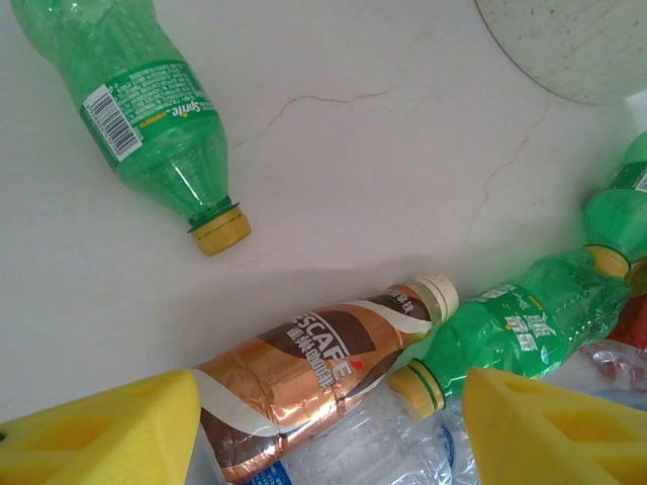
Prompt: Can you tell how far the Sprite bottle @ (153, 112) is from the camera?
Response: About 179 mm

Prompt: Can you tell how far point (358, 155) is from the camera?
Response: About 269 mm

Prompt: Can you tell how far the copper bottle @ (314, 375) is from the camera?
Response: About 183 mm

